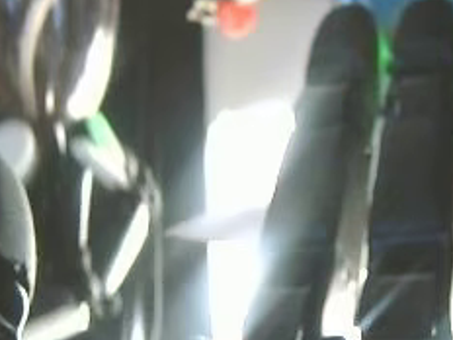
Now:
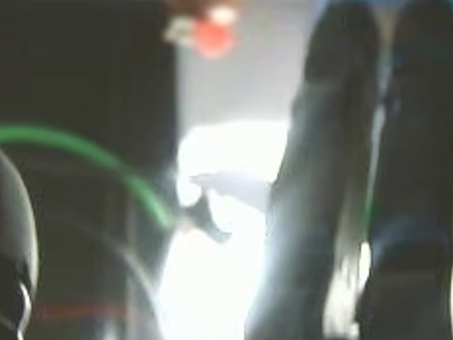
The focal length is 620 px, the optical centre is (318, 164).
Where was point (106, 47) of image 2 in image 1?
[131, 22]
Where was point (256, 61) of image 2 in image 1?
[284, 38]
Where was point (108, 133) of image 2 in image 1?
[133, 111]
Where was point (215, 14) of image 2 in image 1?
out of view
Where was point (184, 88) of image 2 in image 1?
[210, 66]
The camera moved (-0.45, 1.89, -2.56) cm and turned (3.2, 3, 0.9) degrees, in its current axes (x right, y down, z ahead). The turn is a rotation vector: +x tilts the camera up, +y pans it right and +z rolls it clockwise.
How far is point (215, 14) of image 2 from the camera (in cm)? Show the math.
Match in image 1: out of view, so can't triangulate
Depth ≈ 51.7 cm
